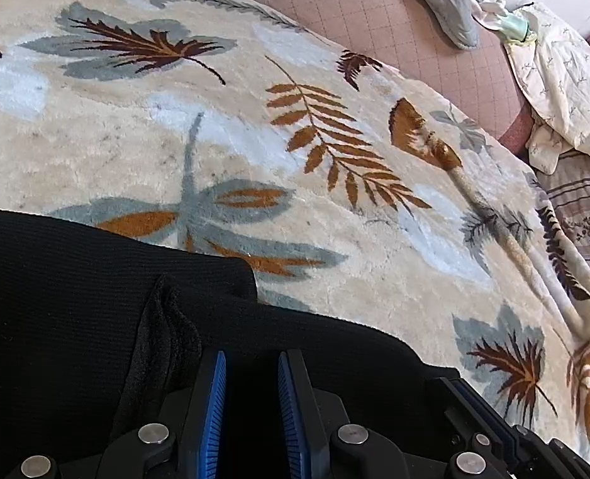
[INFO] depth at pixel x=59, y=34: 21cm.
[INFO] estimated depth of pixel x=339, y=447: 7cm.
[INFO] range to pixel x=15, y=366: 10cm.
